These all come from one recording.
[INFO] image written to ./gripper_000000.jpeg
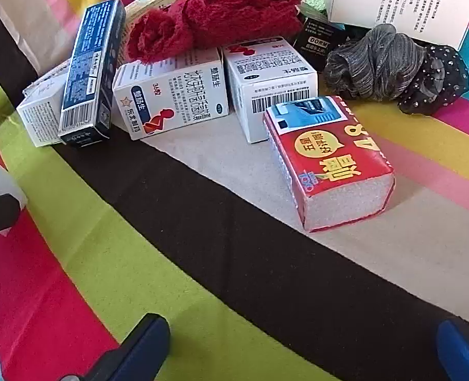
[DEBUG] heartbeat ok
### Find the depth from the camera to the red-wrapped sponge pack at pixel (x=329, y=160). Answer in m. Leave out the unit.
0.128

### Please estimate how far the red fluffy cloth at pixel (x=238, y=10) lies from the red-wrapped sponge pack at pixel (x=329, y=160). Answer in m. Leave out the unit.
0.098

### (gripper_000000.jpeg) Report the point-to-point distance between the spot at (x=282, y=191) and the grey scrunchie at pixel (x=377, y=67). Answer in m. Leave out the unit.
0.101

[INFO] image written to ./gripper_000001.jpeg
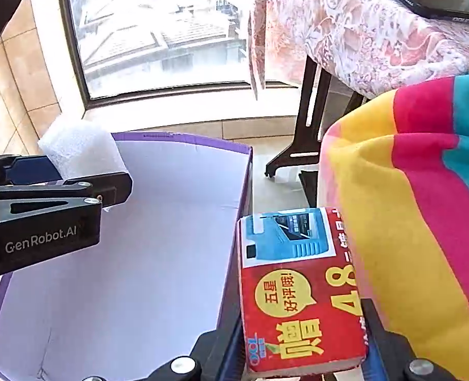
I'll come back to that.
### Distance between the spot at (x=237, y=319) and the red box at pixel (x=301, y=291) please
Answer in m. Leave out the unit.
0.024

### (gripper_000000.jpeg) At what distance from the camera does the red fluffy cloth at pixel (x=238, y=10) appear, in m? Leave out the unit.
0.153

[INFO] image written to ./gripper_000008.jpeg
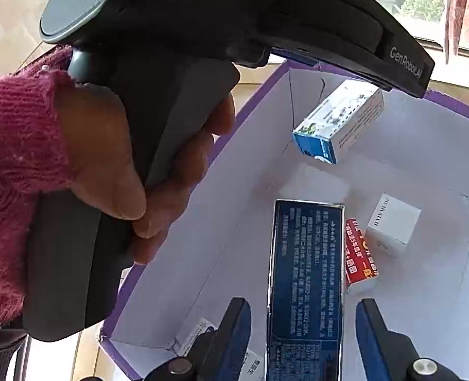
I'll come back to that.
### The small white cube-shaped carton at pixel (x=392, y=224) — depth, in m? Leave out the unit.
0.249

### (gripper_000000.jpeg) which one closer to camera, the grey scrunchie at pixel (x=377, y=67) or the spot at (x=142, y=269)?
spot at (x=142, y=269)

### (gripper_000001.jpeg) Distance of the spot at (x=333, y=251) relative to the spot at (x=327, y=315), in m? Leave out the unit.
0.023

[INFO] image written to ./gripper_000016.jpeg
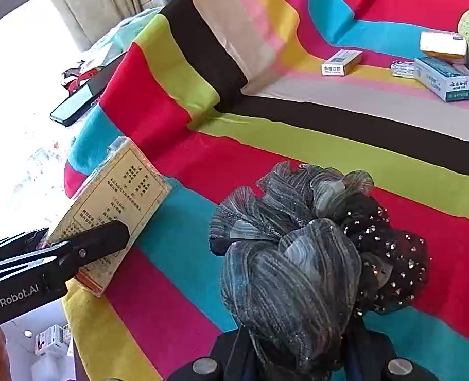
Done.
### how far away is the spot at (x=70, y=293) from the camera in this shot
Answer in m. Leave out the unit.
0.219

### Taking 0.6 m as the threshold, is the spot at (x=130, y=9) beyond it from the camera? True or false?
True

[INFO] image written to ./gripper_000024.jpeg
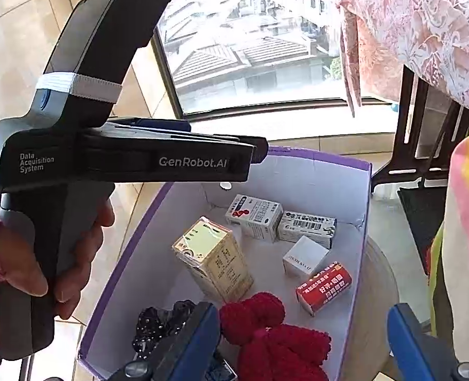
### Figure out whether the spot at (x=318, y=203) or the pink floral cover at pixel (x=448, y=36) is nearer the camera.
pink floral cover at pixel (x=448, y=36)

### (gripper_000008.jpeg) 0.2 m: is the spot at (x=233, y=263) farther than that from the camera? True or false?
True

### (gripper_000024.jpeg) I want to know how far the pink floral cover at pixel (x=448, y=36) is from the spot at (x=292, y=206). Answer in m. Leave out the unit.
0.302

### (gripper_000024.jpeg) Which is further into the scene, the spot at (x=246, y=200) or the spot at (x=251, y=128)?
spot at (x=251, y=128)

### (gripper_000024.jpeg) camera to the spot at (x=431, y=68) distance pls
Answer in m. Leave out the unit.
0.325

